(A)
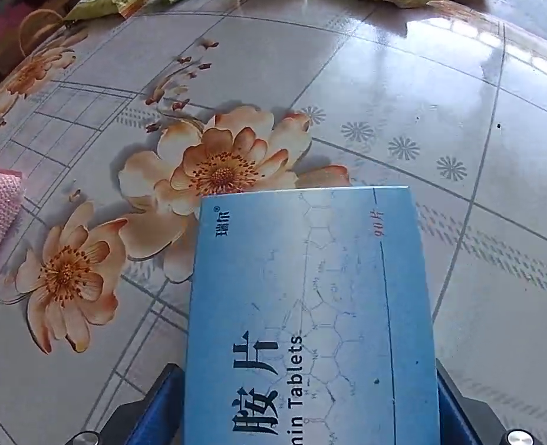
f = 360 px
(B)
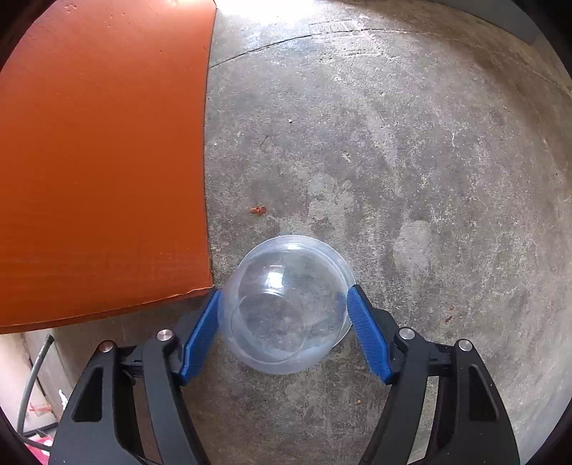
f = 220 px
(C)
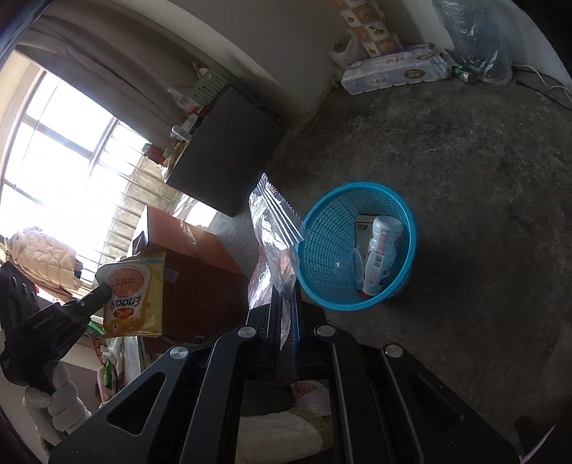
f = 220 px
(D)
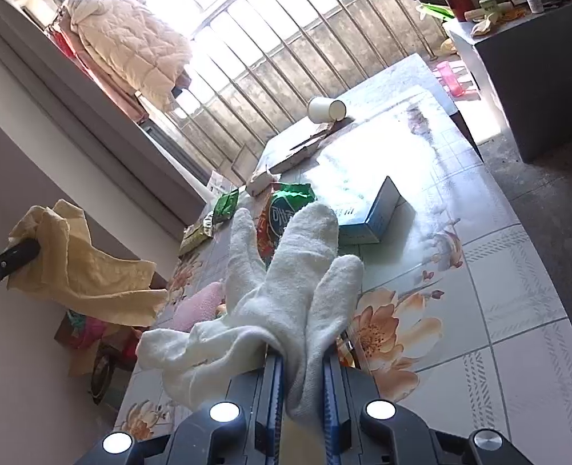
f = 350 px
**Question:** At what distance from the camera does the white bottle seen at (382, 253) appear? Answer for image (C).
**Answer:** 39.9 centimeters.

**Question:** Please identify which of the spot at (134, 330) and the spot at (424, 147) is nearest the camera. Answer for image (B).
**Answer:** The spot at (424, 147).

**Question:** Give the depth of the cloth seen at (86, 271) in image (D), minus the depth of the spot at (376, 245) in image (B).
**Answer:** 13.7 centimeters.

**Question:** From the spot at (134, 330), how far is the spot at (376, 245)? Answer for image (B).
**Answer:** 24.0 centimeters.

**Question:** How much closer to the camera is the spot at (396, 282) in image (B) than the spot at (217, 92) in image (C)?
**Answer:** 73.5 centimeters.

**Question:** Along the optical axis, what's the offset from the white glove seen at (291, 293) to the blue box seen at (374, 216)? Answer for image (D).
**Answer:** 21.5 centimeters.

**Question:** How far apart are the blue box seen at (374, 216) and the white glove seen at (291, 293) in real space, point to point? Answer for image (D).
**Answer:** 23.3 centimeters.

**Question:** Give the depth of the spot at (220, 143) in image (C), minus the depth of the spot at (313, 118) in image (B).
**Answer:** 78.4 centimeters.

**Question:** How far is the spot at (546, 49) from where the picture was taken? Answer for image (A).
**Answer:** 22.0 centimeters.

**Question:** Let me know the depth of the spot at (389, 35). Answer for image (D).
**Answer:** 182.4 centimeters.

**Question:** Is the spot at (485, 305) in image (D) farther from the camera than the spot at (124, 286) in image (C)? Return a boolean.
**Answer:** True

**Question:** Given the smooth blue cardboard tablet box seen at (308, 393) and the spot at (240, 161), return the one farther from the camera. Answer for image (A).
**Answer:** The spot at (240, 161).

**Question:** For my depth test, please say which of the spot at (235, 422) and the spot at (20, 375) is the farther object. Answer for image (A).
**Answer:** The spot at (20, 375).

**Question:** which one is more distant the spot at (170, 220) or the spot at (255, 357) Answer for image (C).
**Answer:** The spot at (170, 220).

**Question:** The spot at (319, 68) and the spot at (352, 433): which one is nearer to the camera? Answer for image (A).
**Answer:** The spot at (352, 433).

